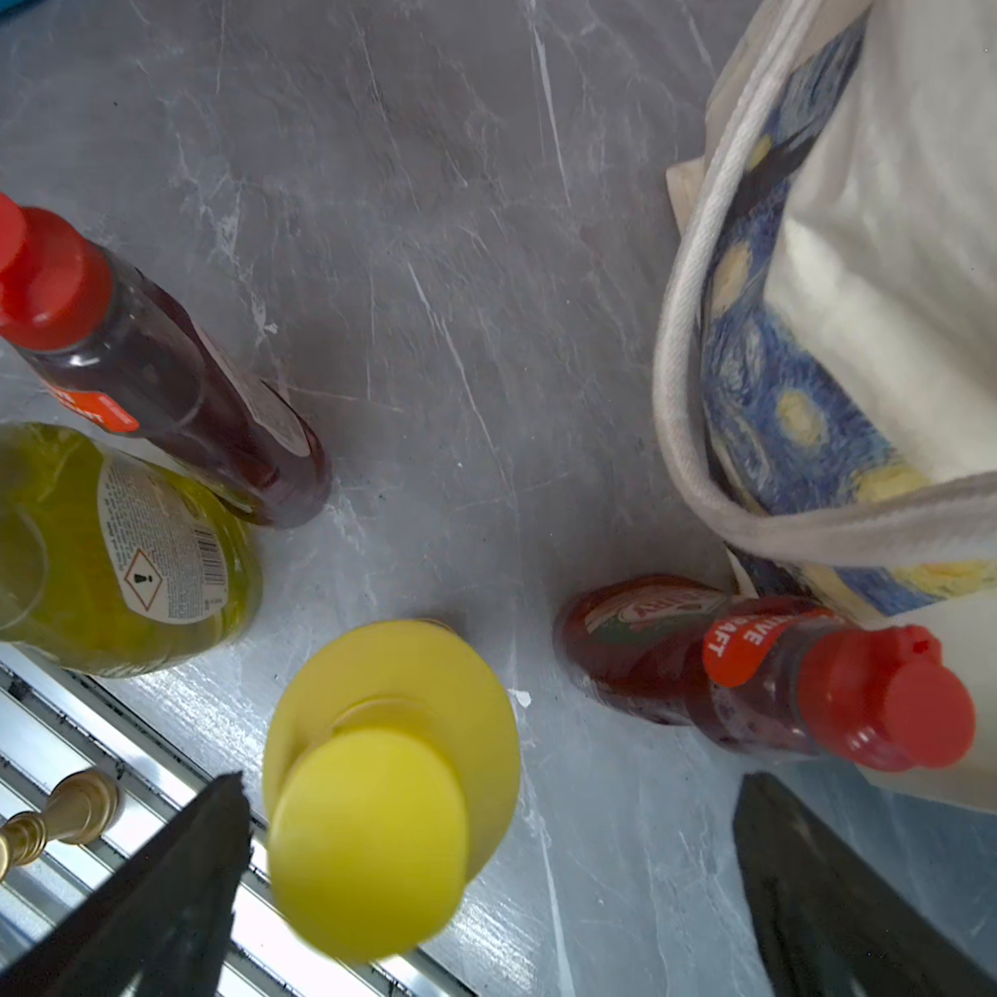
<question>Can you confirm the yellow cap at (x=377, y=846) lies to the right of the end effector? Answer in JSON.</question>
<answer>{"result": false}</answer>
